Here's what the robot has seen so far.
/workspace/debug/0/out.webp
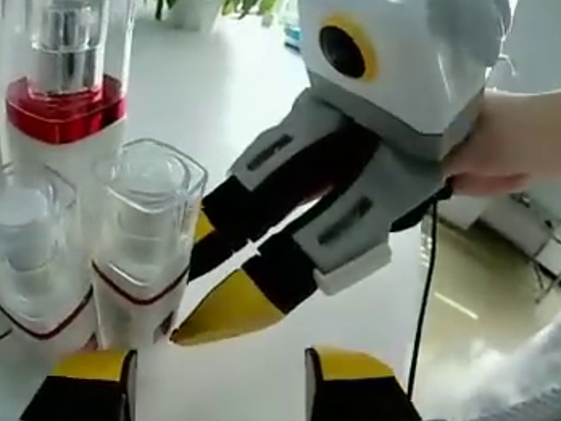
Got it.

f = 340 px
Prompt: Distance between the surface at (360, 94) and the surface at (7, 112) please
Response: Looks like 5.0 in.

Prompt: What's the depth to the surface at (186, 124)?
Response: Around 14.1 in.

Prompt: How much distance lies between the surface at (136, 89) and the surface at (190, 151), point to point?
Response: About 6.1 in.

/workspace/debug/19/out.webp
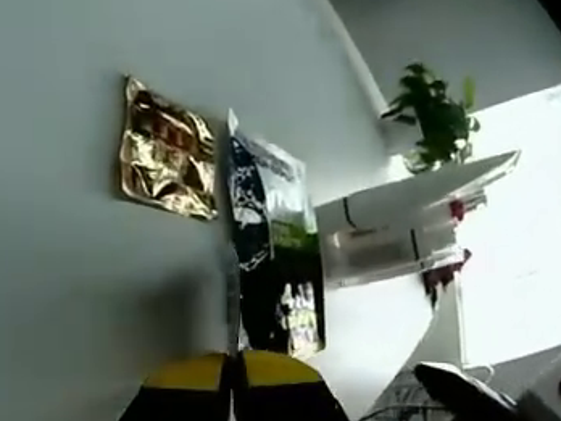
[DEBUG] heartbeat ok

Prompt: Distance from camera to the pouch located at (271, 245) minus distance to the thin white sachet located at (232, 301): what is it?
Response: About 1.8 in.

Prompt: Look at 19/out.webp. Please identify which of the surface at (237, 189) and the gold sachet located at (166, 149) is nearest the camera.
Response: The gold sachet located at (166, 149) is nearer.

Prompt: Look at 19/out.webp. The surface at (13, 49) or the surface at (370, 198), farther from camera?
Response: The surface at (370, 198) sits farther back.

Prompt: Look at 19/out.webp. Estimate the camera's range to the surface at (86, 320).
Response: Close to 3.9 in.

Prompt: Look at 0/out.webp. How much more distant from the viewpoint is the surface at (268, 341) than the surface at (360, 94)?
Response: Close to 2.7 in.

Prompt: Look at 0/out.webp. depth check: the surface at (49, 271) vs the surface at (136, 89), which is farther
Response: the surface at (136, 89)

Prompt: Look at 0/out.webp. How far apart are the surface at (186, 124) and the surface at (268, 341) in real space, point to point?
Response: 10.1 in or so.

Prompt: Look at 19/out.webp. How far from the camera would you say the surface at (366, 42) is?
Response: I'd estimate 106.4 in.

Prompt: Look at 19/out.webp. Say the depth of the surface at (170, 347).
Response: Around 5.1 in.

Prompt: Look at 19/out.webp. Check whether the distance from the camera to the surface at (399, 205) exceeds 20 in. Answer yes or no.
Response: no

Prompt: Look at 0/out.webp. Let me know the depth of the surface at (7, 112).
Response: 3.0 in from the camera.

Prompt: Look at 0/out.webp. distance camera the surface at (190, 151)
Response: Depth: 12.7 in.

